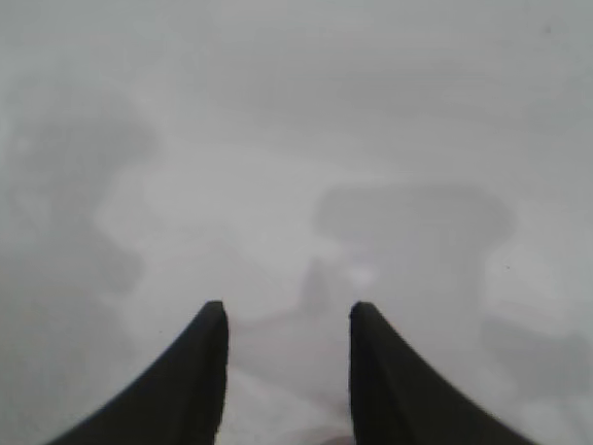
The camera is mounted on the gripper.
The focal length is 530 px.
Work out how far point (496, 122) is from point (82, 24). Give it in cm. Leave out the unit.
22.7
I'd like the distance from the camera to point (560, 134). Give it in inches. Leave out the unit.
9.1
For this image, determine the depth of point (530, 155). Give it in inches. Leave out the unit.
9.2
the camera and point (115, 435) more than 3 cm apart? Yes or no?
Yes
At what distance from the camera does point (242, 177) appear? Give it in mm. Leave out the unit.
263
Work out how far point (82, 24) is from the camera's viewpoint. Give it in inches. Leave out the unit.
11.6
